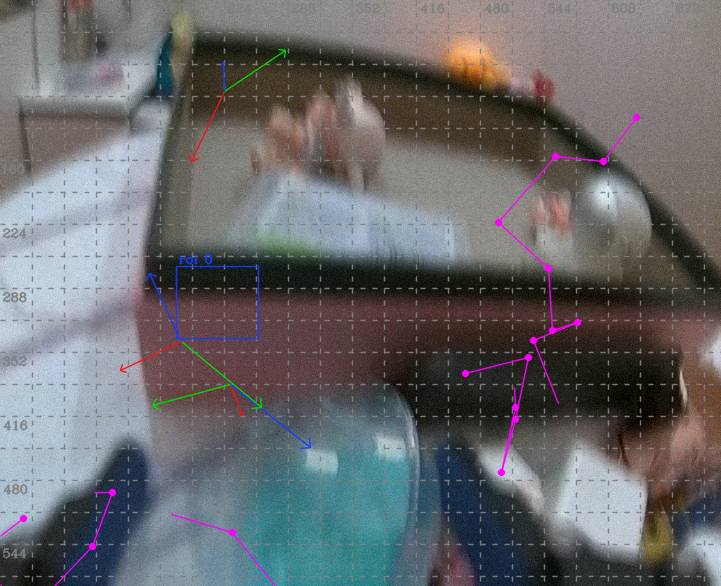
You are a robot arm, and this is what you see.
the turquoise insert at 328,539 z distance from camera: 9.6 centimeters
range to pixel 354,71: 30.0 centimeters
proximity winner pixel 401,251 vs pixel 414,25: pixel 401,251
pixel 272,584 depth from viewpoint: 9.2 centimeters
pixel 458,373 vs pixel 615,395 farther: pixel 615,395
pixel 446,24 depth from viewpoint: 116.5 centimeters
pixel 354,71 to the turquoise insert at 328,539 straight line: 29.3 centimeters
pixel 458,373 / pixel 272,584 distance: 7.4 centimeters
